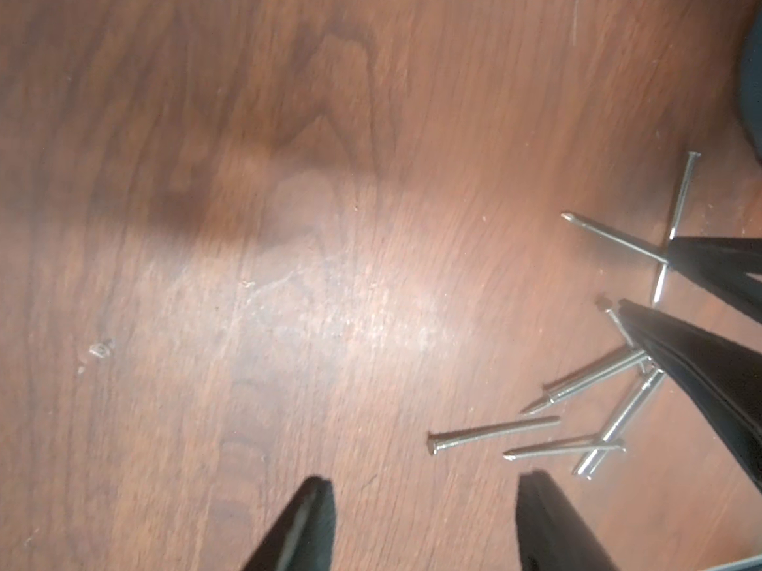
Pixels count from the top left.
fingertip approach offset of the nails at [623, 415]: 11 centimeters
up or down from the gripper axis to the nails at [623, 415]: Down
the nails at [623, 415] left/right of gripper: Right
